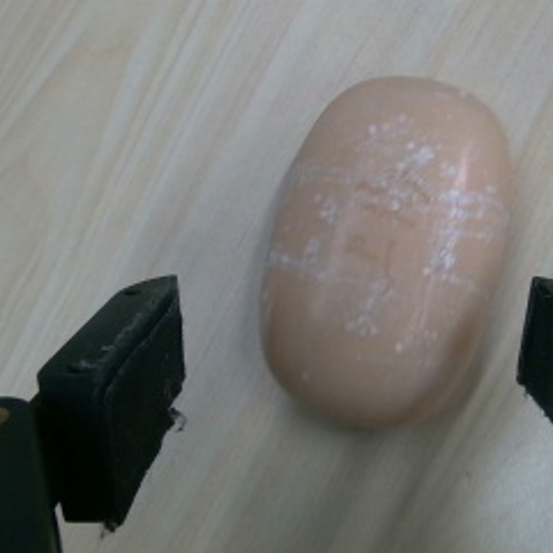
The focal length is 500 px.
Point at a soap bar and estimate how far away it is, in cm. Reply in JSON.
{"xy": [388, 231], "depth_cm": 11.9}
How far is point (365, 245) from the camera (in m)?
0.120
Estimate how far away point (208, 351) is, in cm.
15.1
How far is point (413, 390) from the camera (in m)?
0.117
